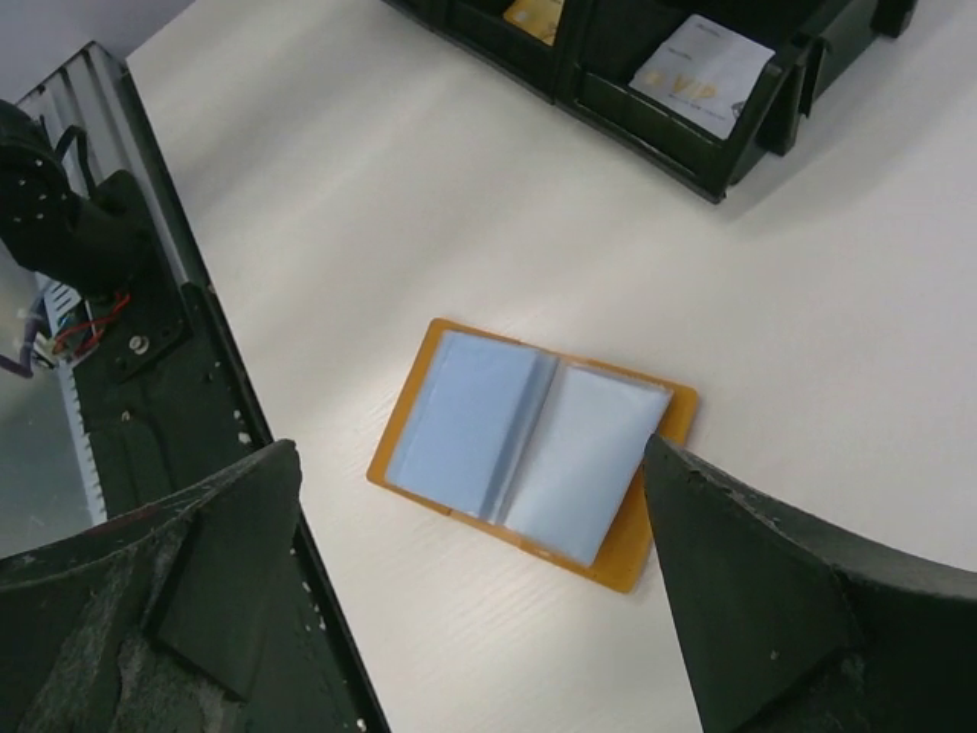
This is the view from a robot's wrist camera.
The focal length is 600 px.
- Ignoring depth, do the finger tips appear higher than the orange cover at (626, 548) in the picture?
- Yes
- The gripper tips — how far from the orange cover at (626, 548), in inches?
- Approx. 6.4 inches
